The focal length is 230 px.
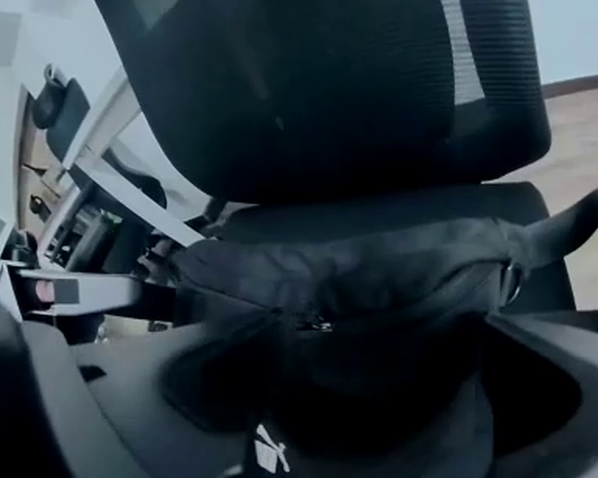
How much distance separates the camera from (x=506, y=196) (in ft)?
0.570

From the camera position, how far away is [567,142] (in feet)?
1.343

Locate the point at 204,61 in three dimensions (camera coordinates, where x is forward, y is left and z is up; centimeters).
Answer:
(20.9, 11.0, 17.5)

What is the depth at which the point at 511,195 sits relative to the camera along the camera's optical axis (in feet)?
0.563

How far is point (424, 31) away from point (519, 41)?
3.12 inches

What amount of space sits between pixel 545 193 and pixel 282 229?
0.767 m

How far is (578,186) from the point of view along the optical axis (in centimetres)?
36.5

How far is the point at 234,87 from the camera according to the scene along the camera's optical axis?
0.734ft

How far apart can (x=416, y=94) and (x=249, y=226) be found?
29.7cm

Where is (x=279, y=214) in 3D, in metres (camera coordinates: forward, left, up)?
(0.357, 0.029, 0.036)

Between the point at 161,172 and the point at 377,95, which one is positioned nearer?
the point at 377,95

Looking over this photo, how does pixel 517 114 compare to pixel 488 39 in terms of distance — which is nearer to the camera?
pixel 488 39

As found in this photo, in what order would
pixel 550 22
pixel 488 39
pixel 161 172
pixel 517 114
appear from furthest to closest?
pixel 161 172 → pixel 550 22 → pixel 517 114 → pixel 488 39

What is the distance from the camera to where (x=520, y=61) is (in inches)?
3.77

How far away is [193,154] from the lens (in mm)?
329

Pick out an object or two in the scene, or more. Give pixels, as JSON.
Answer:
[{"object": "bag", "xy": [360, 262]}]

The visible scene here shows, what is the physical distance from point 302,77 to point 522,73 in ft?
0.648

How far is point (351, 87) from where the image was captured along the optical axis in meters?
0.180
